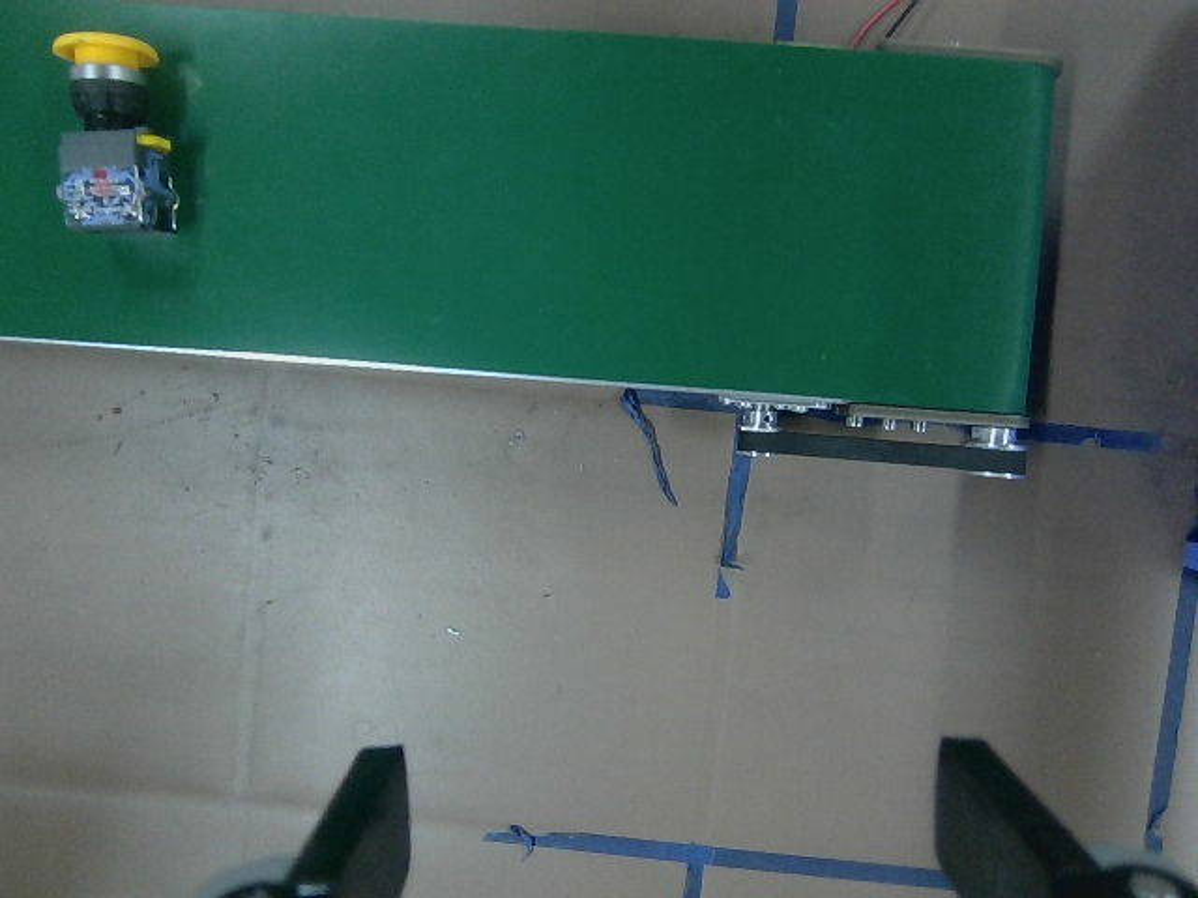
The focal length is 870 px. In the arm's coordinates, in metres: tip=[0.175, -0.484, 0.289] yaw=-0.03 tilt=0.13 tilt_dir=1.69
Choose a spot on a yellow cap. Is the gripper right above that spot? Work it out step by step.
Yellow cap: pixel (81, 47)
Spot straight below the gripper: (640, 566)
Error right in the image ≈ -0.232 m
Error up in the image ≈ 0.236 m
Image right, in the arm's axes = (cos(yaw), sin(yaw)) = (cos(-0.03), sin(-0.03)) = (1.000, -0.030)
Image up, in the arm's axes = (-sin(yaw), cos(yaw)) = (0.030, 1.000)
Move = error right × image right + error up × image up = -0.232 × (1.000, -0.030) + 0.236 × (0.030, 1.000) = (-0.225, 0.243) m
New position = tip + move = (0.175, -0.484) + (-0.225, 0.243) = (-0.050, -0.241) m
Length of the move = √((-0.225)² + 0.243²) = 0.331 m
Lined up (within 0.02 m)? 0.331 ≥ 0.02, so no
